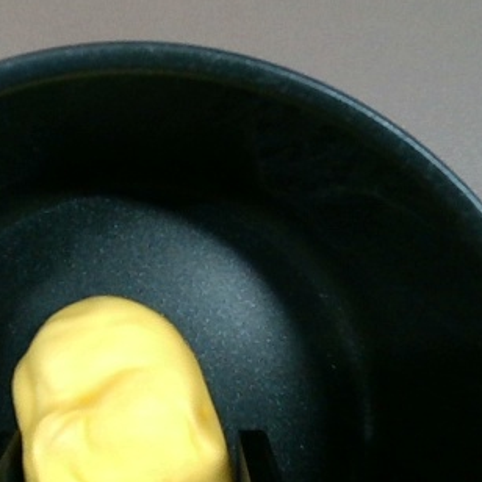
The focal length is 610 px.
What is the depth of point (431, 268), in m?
0.135
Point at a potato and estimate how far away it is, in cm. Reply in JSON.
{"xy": [122, 454], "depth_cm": 13.2}
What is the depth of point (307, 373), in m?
0.188
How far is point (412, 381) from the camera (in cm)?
16.6
